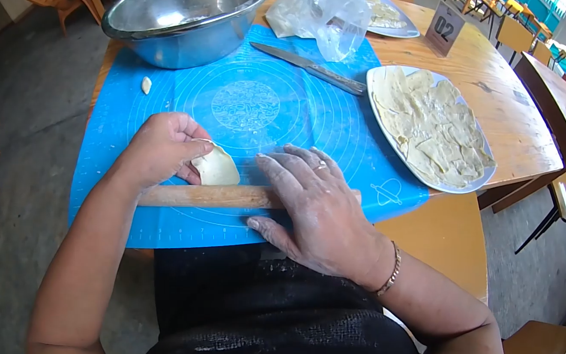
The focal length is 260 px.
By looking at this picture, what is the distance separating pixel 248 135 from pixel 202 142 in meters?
0.07

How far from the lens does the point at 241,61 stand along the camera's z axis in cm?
39.7

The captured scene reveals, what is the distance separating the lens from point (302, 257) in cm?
24.0

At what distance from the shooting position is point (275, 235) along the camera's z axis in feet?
0.83

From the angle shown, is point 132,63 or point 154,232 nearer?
point 154,232

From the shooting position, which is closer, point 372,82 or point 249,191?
point 249,191

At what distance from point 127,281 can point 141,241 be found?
2.555 feet

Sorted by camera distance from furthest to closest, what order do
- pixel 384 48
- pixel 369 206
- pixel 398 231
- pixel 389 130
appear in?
pixel 398 231 > pixel 384 48 > pixel 389 130 > pixel 369 206

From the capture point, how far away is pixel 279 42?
17.04 inches

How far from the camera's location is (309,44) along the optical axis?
43.5 centimetres

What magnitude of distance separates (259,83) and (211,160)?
15.3 cm

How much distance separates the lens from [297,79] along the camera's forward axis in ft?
1.28

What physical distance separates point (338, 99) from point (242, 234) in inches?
9.53

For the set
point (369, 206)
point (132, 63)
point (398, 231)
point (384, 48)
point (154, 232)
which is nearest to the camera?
point (154, 232)

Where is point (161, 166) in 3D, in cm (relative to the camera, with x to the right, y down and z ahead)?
(-11.3, -1.2, 22.9)

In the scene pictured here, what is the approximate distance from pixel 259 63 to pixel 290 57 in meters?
0.05

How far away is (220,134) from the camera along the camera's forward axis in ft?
1.11

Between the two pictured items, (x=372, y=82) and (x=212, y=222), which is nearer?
(x=212, y=222)

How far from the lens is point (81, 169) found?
0.30 meters

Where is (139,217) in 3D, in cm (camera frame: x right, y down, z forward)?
(-16.9, 4.5, 27.7)

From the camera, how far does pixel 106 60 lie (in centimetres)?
40.4

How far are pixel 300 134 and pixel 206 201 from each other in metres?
0.15

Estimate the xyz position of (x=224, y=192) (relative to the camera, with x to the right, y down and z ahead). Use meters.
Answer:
(-0.061, 0.016, 0.274)
